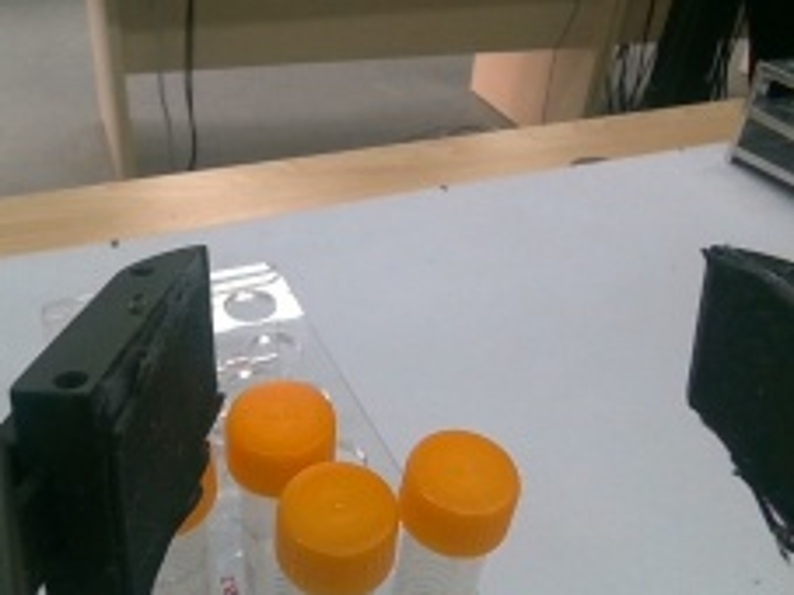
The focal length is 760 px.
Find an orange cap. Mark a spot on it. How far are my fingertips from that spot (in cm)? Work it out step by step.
Where the fingertips would meet: pixel (444, 300), depth ≈ 11.2 cm
Orange cap: pixel (337, 505), depth ≈ 12.7 cm
Ahead = object depth - fingertip depth = 12.7 - 11.2 = 1.5 cm
Right of the fingertips ≈ -1.6 cm
Down from the fingertips ≈ 3.5 cm
Straight-line distance = √(ahead² + right² + down²) = √(1.5² + (-1.6)² + 3.5²) = 4.1 cm
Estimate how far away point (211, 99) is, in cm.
221.0
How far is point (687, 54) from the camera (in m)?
1.493
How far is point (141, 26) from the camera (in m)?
1.443
